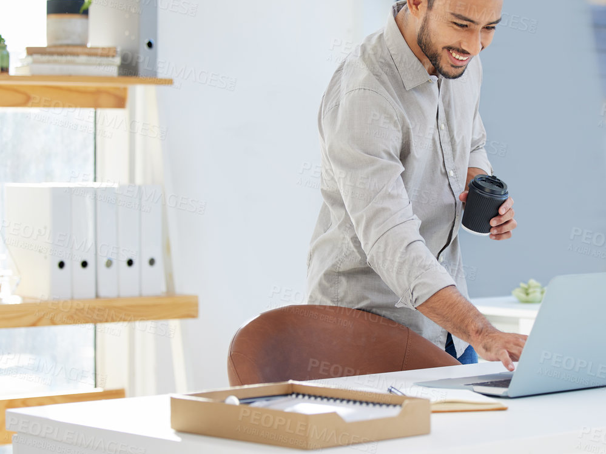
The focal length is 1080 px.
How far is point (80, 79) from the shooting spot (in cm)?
331

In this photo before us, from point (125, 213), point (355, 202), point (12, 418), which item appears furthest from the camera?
point (125, 213)

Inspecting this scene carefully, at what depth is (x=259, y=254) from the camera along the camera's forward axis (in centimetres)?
395

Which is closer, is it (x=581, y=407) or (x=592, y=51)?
(x=581, y=407)

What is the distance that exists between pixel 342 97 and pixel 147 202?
141 centimetres

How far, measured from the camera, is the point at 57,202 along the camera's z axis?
10.9 ft

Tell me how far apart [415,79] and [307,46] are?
178cm

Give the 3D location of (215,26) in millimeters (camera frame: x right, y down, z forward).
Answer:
(-311, -717, 3864)

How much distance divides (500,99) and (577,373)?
2495 mm

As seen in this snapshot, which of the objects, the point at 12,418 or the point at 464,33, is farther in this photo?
the point at 464,33

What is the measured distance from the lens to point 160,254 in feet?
11.6

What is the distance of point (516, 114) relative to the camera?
3952 millimetres

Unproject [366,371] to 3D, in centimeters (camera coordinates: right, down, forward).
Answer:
(12, 28, 206)

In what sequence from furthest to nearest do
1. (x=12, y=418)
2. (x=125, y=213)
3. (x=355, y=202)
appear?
(x=125, y=213) > (x=355, y=202) > (x=12, y=418)

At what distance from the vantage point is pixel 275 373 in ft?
6.44

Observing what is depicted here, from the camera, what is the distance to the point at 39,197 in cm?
337

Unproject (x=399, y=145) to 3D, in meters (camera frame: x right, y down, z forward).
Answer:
(0.20, -0.17, 2.19)

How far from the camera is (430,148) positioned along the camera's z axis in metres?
2.29

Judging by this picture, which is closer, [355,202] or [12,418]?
[12,418]

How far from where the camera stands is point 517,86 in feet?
12.9

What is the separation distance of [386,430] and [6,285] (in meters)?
2.39

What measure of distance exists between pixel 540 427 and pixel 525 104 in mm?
2706

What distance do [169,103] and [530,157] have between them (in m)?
1.31
